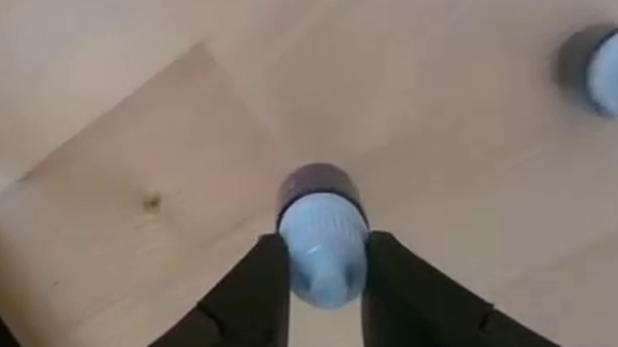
What's the distance from my viewpoint to the small bottle at (321, 239), in centimetres? Digits only.
10.2
So how far away from us is the surface at (533, 245) in this picture, in centimetres? Digits only.
14.8
Compute the depth of the surface at (608, 273) in camera coordinates. Use centimetres. Digits only.
14.8
